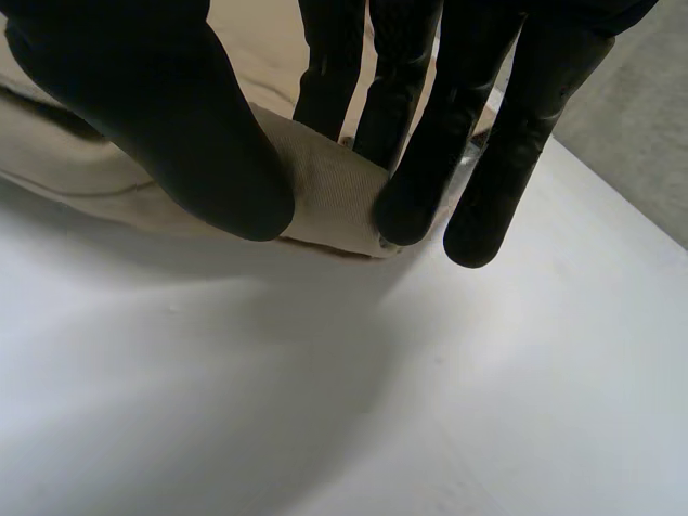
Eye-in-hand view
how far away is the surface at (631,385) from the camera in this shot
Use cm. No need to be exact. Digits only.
26

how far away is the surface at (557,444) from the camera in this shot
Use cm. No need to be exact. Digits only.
19

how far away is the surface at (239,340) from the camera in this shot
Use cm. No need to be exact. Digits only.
16

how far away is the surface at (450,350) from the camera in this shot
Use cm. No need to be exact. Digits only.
20

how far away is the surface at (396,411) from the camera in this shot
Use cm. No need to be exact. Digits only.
17

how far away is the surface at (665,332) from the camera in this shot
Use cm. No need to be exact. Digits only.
34

